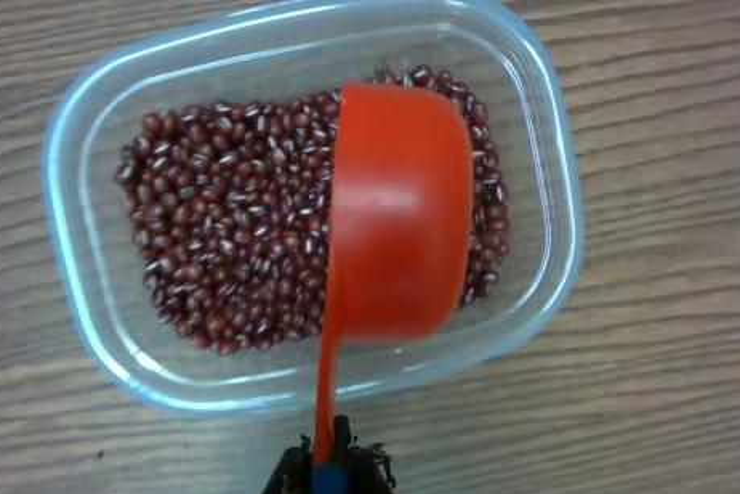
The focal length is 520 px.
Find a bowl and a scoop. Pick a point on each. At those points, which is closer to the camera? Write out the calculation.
Bowl: pixel (281, 50), depth ~ 15.9 cm
Scoop: pixel (402, 153), depth ~ 10.5 cm
Comparison: 10.5 < 15.9
Closer: scoop
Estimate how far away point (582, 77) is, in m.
0.23
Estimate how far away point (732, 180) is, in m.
0.23
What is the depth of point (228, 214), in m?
0.19
